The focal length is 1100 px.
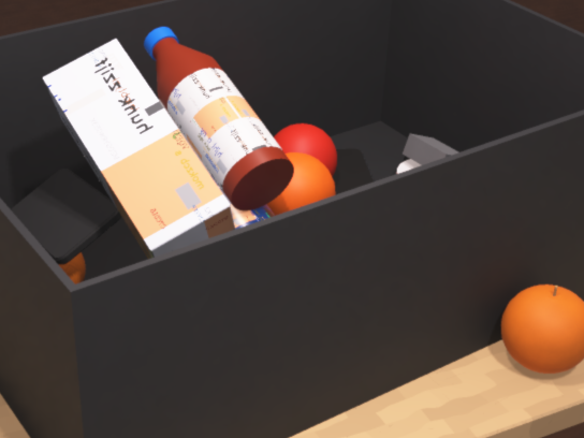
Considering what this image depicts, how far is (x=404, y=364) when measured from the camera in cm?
94.8

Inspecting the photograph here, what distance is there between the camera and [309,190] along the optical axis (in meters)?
1.016

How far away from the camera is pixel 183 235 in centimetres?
86.2

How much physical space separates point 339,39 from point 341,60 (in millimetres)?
29

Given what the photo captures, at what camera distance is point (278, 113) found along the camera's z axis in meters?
1.266

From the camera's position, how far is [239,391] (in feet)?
2.745

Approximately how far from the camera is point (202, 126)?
0.936 m

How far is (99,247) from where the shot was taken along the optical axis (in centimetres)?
111.6

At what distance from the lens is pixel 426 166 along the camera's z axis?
0.844 metres

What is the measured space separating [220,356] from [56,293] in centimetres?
14.5

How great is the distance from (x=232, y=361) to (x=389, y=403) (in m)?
0.187

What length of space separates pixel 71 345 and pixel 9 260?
4.07 inches

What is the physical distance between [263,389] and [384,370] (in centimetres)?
13.1

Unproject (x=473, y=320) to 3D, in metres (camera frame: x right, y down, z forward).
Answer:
(0.161, 0.090, 0.979)

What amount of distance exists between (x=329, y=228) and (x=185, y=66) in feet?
0.796

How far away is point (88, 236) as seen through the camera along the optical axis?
937 mm

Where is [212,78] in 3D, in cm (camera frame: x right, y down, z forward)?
(-7.0, -12.2, 95.6)

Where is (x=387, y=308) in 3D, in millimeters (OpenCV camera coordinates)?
(77, 73, 896)
